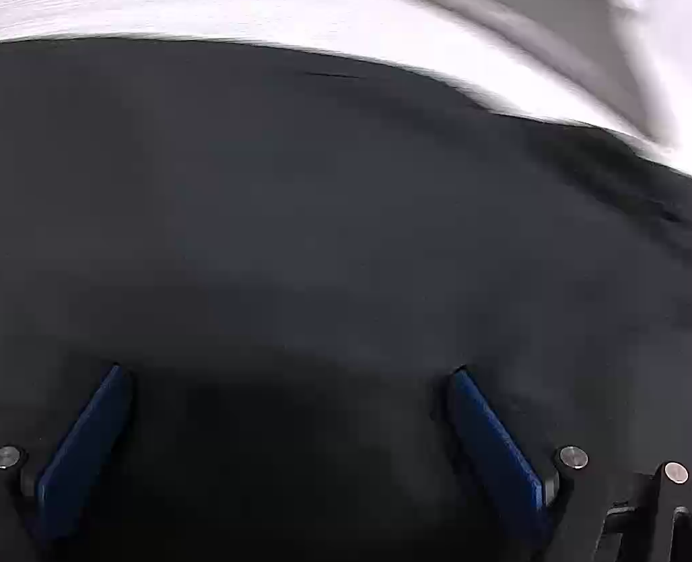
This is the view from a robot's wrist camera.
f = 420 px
1. Tell me how far into the scene pixel (465, 14) sits, measured from the camera. Answer in a sentence.
It's roughly 284 mm from the lens.
2. Please tell me whether pixel (311, 31) or pixel (539, 528) is farther from the camera. Tell me briefly.
Pixel (311, 31), by depth.
3. Please tell me the depth of pixel (448, 461) as seen from the camera. Answer in a sentence.
It's 109 mm away.
4. delta depth pixel (589, 19) vs pixel (298, 332)? Answer in a sentence.
The gap is 167 mm.
5. Depth to pixel (361, 546), please. Answer in a sentence.
It's roughly 94 mm from the lens.
